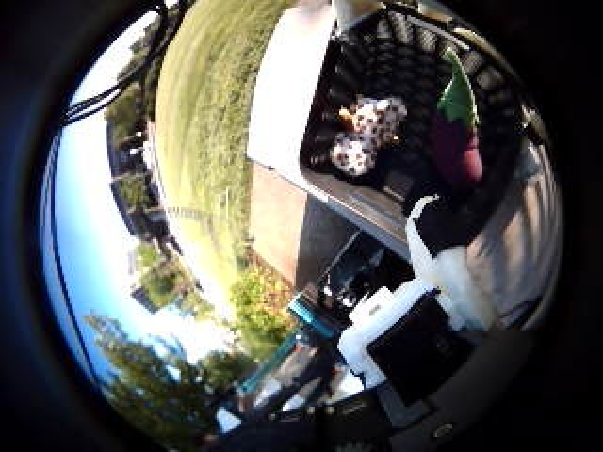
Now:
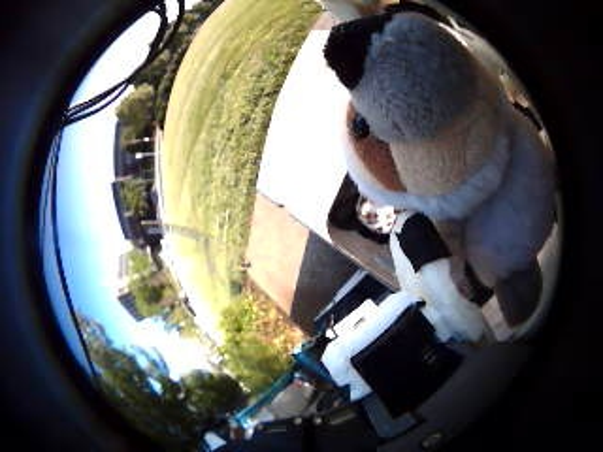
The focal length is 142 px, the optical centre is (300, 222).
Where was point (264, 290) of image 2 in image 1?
[269, 263]
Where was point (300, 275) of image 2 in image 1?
[301, 244]
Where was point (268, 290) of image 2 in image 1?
[273, 263]
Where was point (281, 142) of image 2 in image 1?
[265, 108]
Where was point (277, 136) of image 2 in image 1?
[261, 101]
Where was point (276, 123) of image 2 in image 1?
[259, 92]
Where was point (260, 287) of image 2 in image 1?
[265, 260]
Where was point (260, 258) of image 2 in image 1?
[263, 232]
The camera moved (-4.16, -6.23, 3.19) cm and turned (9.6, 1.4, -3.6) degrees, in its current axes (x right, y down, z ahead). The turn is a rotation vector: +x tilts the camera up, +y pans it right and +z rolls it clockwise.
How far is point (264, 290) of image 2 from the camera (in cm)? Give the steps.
Match in image 1: (269, 263)
Lens distortion: too large to triangulate
Depth ≈ 178.0 cm
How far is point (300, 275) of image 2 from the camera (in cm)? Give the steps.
Match in image 1: (301, 244)
Lens distortion: small
Corrected for the turn = (301, 244) rotated by (-9.6, -1.4, 3.6) degrees = (295, 269)
Disparity in y = 269 − 275 = -6 px, too small to triangulate
Depth ≈ 128.1 cm
